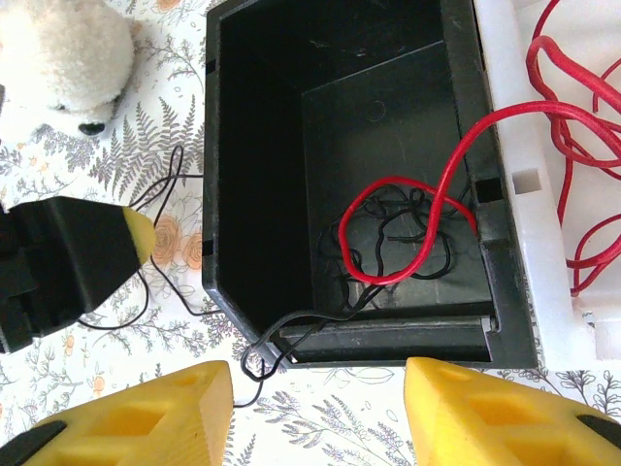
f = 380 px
wrist image vertical delta from the gripper axis to the adjoining black bin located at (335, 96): Up: 1.9 inches
fingers to the adjoining black bin forward along the gripper's axis: 7.1 inches
the white plastic tray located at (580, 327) left/right from fingers: Right: 3.3 inches
the white plastic tray approach-axis distance ahead of gripper: 1.0 inches
left or right from the gripper to the adjoining black bin: Right
